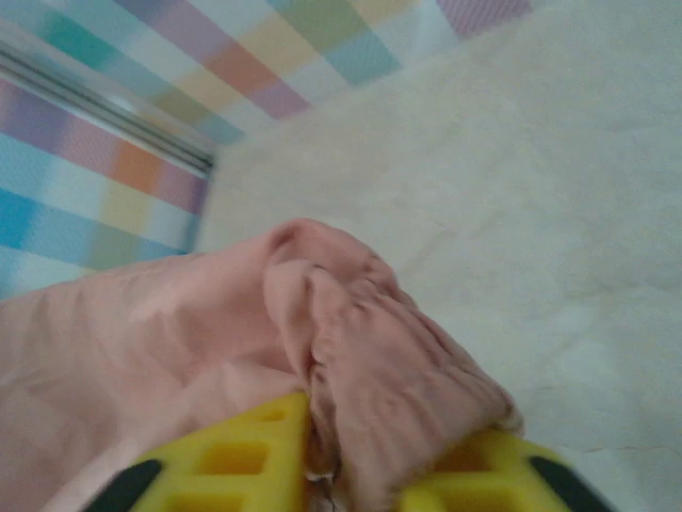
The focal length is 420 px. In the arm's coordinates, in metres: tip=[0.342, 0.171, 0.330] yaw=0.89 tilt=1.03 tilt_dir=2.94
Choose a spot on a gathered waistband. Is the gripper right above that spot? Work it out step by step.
Gathered waistband: at (405, 373)
Going straight down, the gripper lands at: (592, 431)
Error right in the picture ≈ 0.023 m (as if seen from straight overhead; perspective puts the point's pixel left of the landing spot)
Error up in the picture ≈ 0.006 m
Picture right, in the arm's axes = (cos(yaw), sin(yaw)) = (cos(0.89), sin(0.89)) = (0.629, 0.777)
Picture up, in the arm's axes = (-sin(yaw), cos(yaw)) = (-0.777, 0.629)
Move = error right × picture right + error up × picture up = 0.023 × (0.629, 0.777) + 0.006 × (-0.777, 0.629) = (0.010, 0.022) m
Target = tip + move = (0.342, 0.171) + (0.010, 0.022) = (0.352, 0.193) m
Distance to move = √(0.010² + 0.022²) = 0.024 m
Lined up (within 0.02 m)? 0.024 ≥ 0.02, so no
